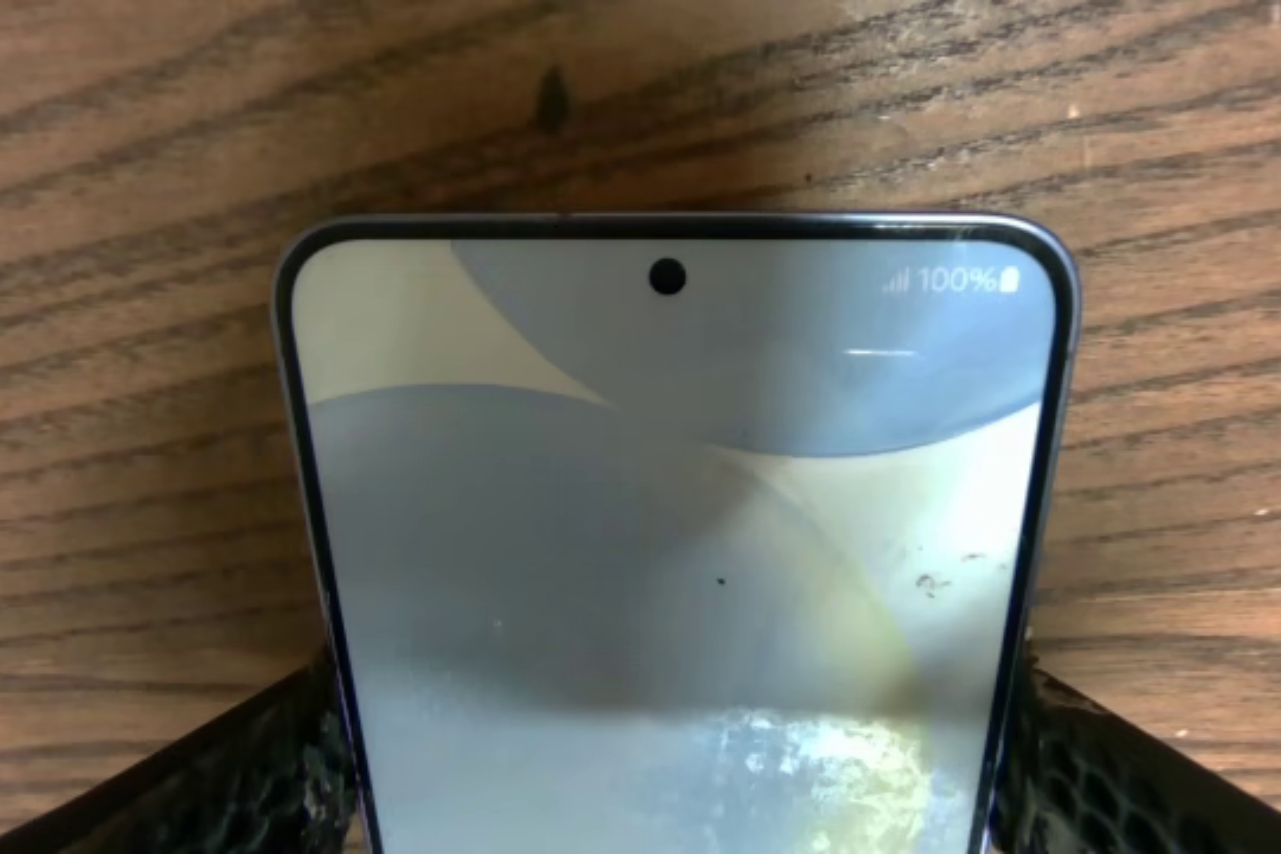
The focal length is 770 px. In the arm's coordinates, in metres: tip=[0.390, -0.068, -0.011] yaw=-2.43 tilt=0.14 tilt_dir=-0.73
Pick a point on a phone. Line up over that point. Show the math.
Phone: at (674, 428)
Going straight down, the gripper lands at: (673, 701)
Offset right in the image ≈ 0.000 m
Offset up in the image ≈ 0.038 m
Image right, in the arm's axes = (cos(yaw), sin(yaw)) = (cos(-2.43), sin(-2.43)) = (-0.757, -0.653)
Image up, in the arm's axes = (-sin(yaw), cos(yaw)) = (0.653, -0.757)
Move = offset right × image right + offset up × image up = 0.000 × (-0.757, -0.653) + 0.038 × (0.653, -0.757) = (0.025, -0.029) m
New position = tip + move = (0.390, -0.068) + (0.025, -0.029) = (0.415, -0.097) m
Distance to move = √(0.025² + (-0.029)²) = 0.038 m
Lined up to begin with (within 0.02 m)? 0.038 ≥ 0.02, so no
